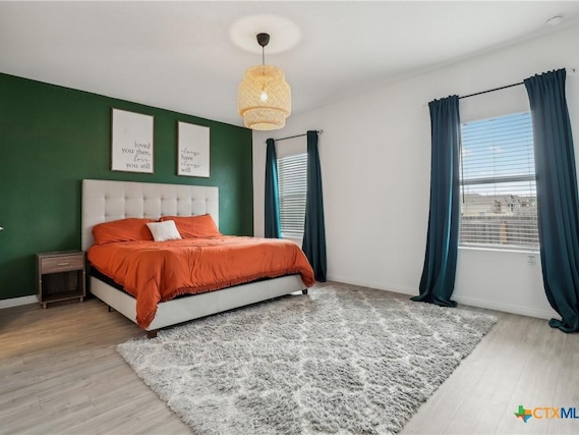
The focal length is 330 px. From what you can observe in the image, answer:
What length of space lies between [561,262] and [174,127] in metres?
4.75

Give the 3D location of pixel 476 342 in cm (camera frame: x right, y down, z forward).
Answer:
(138, 93, 250)

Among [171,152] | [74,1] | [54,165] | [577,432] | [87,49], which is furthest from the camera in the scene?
[171,152]

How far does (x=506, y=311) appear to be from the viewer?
323 cm

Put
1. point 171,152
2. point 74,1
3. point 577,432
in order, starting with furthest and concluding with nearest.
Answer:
point 171,152, point 74,1, point 577,432

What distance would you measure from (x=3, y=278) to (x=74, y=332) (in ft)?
4.80

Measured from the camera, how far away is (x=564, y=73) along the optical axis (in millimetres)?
2848

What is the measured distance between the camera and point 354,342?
2470 mm

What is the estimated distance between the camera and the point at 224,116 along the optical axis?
514 centimetres

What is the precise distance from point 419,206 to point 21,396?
377 centimetres

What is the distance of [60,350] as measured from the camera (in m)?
2.31

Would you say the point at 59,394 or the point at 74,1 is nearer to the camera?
the point at 59,394

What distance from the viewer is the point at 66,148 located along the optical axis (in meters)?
3.82

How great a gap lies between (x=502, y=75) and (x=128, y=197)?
4392mm

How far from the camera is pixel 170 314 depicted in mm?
2673

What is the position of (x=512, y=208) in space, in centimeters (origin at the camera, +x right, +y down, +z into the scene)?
(213, -9, 326)

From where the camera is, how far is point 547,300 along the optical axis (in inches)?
117

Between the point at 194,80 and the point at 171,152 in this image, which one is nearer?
the point at 194,80

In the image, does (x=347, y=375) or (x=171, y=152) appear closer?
(x=347, y=375)

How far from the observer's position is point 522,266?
3.16m

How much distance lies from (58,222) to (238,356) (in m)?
2.95

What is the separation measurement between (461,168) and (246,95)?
2371 mm

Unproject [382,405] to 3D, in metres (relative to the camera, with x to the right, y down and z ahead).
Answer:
(0.47, 0.95, 1.69)
